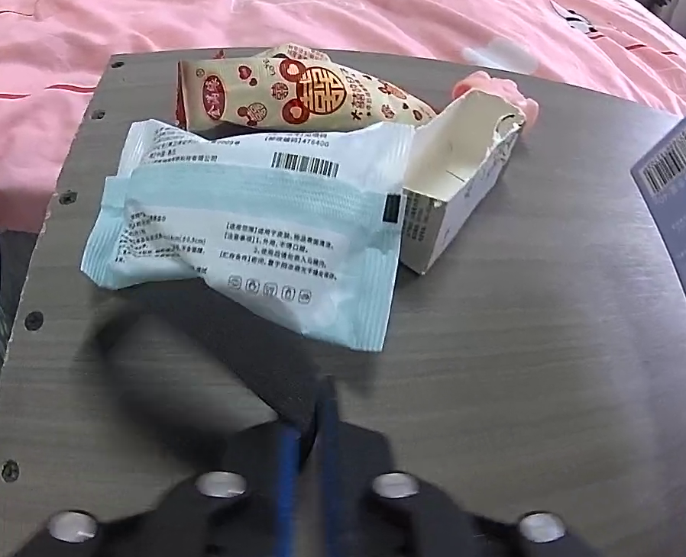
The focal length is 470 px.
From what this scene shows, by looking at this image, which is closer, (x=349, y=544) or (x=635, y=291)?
(x=349, y=544)

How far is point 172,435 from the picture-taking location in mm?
127

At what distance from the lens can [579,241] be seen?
0.648ft

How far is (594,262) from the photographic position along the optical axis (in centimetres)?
19.2

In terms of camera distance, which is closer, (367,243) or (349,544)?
(349,544)

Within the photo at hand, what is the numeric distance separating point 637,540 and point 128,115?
0.283m

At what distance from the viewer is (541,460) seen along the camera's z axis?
13.9cm

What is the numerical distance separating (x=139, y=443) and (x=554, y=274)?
0.168 meters

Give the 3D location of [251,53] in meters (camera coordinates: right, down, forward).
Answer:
(-0.050, -0.128, 0.242)

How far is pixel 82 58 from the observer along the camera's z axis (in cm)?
35.2

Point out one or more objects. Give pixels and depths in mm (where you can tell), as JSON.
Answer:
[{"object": "pale blue wipes packet", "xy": [255, 238], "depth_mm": 133}, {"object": "grey wood table", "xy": [530, 375], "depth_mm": 156}, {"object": "torn white carton", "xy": [454, 200], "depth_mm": 147}, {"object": "red-and-cream snack bag", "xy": [301, 93], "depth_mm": 181}, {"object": "small pink toy", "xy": [509, 91]}, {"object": "flat black band", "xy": [217, 345]}]

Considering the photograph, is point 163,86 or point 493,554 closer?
point 493,554

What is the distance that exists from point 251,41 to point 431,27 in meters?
0.191

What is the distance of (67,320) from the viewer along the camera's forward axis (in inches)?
5.54

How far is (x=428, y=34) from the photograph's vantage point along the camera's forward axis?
1.444 ft

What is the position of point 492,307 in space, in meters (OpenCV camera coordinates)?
(0.056, 0.011, 0.170)

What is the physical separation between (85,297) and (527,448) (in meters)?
0.159

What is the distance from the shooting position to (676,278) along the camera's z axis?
198 millimetres
